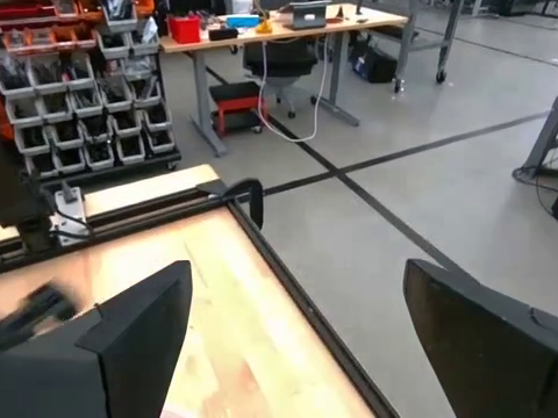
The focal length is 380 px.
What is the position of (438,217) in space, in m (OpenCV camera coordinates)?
(0.889, 0.049, 2.148)

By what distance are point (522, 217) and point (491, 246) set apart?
0.371 m

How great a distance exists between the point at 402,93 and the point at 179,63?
8.203ft

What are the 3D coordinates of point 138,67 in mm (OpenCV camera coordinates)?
(-784, -787, 2060)

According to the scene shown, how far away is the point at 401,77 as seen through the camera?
363.6cm

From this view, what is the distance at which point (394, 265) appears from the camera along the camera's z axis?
72.52 inches

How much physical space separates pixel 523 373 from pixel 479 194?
8.406ft

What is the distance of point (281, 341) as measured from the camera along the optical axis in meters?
0.555

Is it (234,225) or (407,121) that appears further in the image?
(407,121)

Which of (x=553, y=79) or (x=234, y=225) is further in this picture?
(x=553, y=79)

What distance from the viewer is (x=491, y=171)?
8.363ft

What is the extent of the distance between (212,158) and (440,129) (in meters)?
1.807

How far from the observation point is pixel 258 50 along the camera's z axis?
110.54 inches

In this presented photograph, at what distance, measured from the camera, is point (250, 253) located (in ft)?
2.295

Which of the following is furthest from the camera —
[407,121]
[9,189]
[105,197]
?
[407,121]

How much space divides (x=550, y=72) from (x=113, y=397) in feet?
17.173

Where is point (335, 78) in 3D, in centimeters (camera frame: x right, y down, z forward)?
(47.3, -111.3, 323.6)

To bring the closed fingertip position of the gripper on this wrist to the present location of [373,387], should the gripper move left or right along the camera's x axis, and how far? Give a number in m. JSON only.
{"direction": "right", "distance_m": 0.117}

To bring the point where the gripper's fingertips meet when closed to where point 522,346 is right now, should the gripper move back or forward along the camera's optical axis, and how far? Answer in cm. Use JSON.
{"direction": "back", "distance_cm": 4.4}

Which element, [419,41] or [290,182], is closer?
[290,182]

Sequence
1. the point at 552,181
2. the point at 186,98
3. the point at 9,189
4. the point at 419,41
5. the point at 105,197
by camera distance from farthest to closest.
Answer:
the point at 419,41 → the point at 186,98 → the point at 552,181 → the point at 105,197 → the point at 9,189

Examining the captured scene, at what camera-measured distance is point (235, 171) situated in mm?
2497

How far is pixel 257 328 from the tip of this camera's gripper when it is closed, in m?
0.494

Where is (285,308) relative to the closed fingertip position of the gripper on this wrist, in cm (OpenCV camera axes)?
(0.4, 14.0, 49.6)

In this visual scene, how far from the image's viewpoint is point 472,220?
213.2 centimetres

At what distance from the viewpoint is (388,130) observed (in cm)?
302.0

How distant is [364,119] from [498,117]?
3.619 feet
